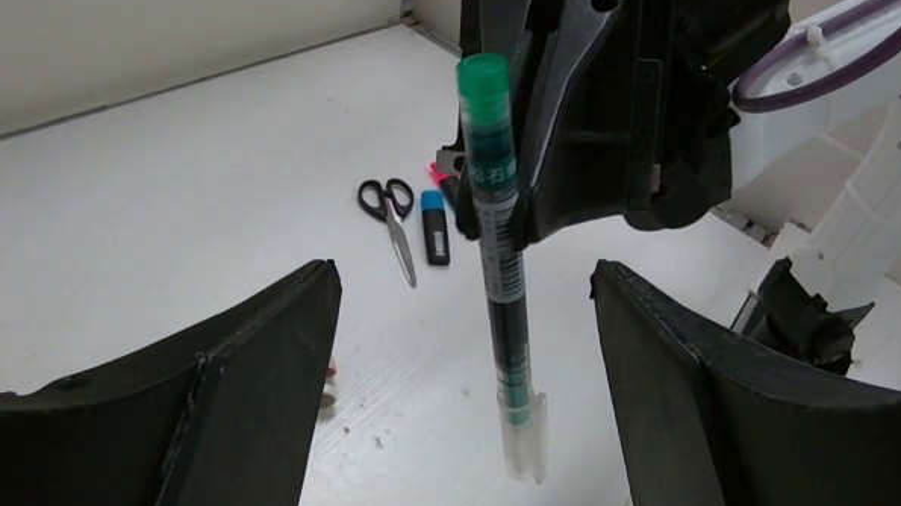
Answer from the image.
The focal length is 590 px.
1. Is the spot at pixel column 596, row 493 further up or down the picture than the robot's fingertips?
Down
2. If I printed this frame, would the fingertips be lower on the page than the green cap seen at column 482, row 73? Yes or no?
Yes
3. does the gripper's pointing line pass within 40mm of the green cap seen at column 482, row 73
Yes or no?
No
